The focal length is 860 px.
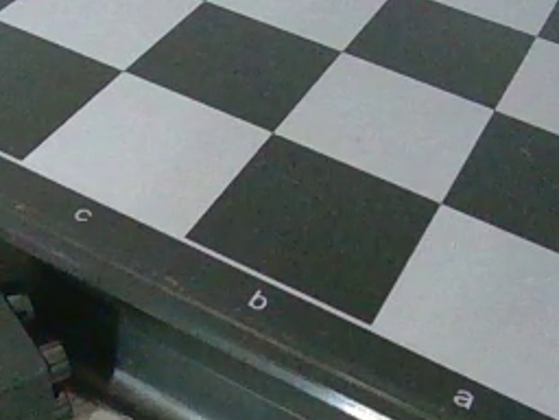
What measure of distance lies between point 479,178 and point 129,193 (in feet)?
0.25

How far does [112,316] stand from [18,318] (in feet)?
0.06

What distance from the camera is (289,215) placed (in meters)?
0.18

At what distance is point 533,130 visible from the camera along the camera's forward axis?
21.2 centimetres

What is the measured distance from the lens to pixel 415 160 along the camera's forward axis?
0.644 ft

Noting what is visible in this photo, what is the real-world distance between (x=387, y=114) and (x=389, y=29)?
0.124 feet

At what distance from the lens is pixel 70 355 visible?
17.9 cm

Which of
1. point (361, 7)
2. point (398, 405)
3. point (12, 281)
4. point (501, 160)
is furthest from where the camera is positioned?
point (361, 7)

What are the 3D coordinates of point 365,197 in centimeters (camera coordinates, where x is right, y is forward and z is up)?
(1.7, 18.4, 0.2)

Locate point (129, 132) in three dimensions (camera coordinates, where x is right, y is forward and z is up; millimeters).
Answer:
(-33, 188, 17)

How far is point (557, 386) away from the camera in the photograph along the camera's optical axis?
0.509ft

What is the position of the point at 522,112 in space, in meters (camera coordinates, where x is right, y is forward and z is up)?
(0.057, 0.216, 0.022)

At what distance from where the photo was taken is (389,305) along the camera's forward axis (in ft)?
0.54

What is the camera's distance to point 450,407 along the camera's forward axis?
0.15m

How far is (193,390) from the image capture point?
6.62 inches

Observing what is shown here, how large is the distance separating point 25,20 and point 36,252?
7.8 centimetres

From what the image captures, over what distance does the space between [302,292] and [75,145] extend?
0.06 m

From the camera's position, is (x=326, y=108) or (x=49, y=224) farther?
(x=326, y=108)

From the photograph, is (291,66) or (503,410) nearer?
(503,410)

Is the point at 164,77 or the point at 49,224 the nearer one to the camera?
the point at 49,224

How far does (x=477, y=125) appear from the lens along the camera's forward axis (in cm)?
21.0

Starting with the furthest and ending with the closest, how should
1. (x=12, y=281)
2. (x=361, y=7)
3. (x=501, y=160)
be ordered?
(x=361, y=7) > (x=501, y=160) > (x=12, y=281)

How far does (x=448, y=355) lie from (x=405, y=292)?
0.02 m
